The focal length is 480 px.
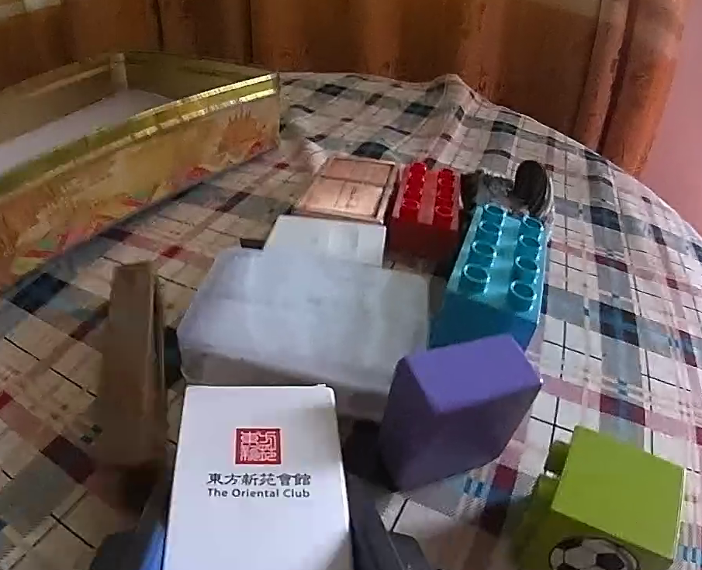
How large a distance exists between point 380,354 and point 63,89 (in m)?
0.361

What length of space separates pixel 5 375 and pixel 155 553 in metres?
0.116

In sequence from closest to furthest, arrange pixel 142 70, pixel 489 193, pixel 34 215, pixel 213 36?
pixel 34 215 < pixel 489 193 < pixel 142 70 < pixel 213 36

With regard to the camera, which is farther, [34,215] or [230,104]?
[230,104]

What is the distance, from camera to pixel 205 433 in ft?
0.352

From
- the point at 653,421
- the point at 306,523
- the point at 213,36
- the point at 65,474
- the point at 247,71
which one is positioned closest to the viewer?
the point at 306,523

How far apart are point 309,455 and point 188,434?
30 millimetres

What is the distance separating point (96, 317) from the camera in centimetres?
17.5

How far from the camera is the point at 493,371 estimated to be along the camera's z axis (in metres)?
0.119

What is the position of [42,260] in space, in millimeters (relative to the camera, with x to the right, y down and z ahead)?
(-141, -17, 189)

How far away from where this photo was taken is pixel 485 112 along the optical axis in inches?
15.83

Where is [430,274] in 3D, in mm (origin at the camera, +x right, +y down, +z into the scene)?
(36, -5, 214)

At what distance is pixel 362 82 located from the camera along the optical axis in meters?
0.434

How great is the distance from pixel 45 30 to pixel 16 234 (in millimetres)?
843

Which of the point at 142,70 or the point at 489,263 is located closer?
the point at 489,263

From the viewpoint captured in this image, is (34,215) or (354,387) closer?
(354,387)

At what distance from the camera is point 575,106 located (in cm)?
59.6

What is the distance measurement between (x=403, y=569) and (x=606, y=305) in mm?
180

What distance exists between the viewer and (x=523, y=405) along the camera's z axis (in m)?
0.121

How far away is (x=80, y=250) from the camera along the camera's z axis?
0.696 ft

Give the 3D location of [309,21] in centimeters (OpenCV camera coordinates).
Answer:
(-4.4, -41.6, 66.5)

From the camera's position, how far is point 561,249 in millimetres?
245

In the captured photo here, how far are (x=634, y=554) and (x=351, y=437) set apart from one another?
92 millimetres
